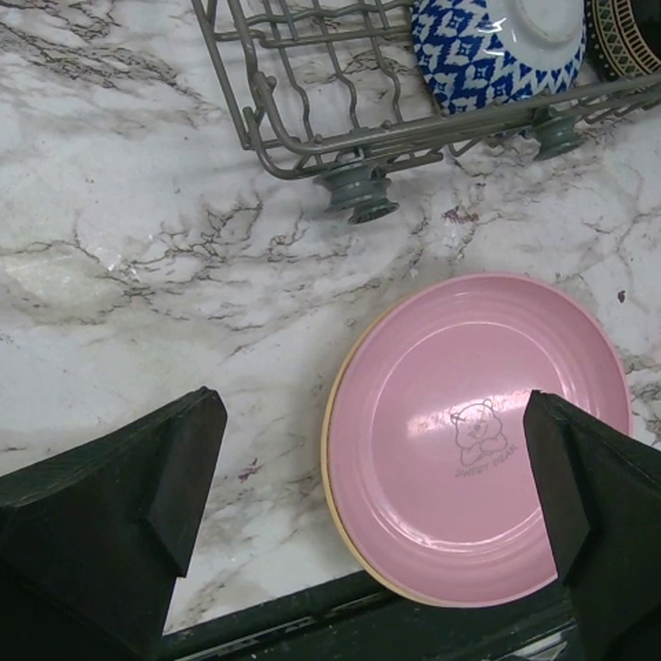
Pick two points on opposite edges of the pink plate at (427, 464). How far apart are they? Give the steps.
Physical size ≈ 19.7 cm
Edge pixels: (391, 586), (545, 286)
Apparent size = √((545 - 391)² + (586 - 286)²) = 337 px
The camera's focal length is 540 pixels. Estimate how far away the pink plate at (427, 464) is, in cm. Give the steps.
Distance = focal length · physical size / apparent size = 540 · 19.7 / 337 = 31.6 cm
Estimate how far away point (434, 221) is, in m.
0.347
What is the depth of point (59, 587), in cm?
8.0
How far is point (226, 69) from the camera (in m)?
0.299
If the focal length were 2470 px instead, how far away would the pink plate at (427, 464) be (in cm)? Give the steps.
Distance = focal length · physical size / apparent size = 2470 · 19.7 / 337 = 144.4 cm
